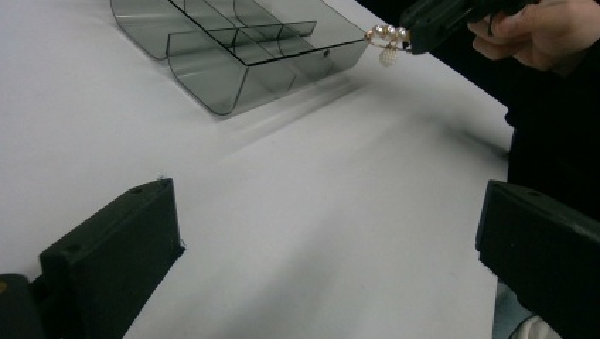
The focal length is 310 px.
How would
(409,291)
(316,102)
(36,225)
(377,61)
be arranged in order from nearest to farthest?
(36,225), (409,291), (316,102), (377,61)

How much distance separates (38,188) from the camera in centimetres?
12.5

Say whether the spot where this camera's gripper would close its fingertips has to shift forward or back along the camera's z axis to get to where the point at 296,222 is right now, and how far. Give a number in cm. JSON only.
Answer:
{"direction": "forward", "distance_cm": 5.5}

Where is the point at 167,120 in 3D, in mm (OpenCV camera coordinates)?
(-77, -28, 178)

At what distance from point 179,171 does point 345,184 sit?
106mm

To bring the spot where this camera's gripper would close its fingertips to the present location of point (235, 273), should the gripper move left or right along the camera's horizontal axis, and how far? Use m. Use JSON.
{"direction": "left", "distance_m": 0.038}

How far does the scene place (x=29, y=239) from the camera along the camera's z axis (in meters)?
0.112

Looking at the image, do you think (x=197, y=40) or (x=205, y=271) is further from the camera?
(x=197, y=40)

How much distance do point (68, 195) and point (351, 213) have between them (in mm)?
145

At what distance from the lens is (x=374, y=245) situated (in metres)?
0.182

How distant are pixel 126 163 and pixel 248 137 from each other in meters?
0.072

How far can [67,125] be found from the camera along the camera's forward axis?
0.488 feet

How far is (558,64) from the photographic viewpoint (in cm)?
27.0

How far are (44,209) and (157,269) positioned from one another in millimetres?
79

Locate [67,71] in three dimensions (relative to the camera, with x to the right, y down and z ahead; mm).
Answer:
(-130, -55, 170)

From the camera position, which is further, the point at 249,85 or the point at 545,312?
the point at 249,85

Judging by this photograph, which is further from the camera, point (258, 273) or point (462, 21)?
point (462, 21)

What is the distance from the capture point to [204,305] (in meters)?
0.122

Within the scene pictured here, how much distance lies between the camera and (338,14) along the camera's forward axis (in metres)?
0.302

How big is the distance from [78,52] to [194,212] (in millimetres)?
128

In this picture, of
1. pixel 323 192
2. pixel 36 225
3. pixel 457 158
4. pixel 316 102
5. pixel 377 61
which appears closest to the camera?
pixel 36 225

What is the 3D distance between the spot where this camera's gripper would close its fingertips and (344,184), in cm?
9.6

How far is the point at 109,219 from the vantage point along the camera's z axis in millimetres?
64

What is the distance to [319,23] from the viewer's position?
317 millimetres

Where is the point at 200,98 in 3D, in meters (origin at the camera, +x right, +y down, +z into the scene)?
(-0.065, -0.047, 0.199)

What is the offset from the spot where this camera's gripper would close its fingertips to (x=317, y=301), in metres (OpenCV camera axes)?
(-0.001, 0.055, 0.030)

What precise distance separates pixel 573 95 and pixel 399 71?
0.183 meters
